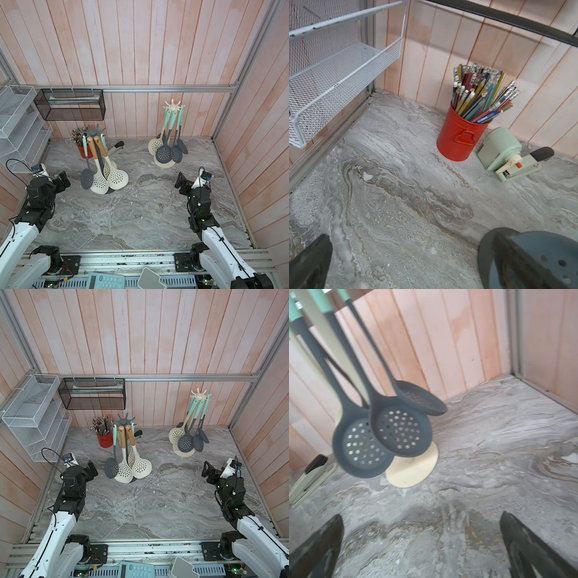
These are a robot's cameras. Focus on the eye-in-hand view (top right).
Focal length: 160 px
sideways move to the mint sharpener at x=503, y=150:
19.2 centimetres to the right.
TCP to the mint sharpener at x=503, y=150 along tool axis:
24.0 centimetres.
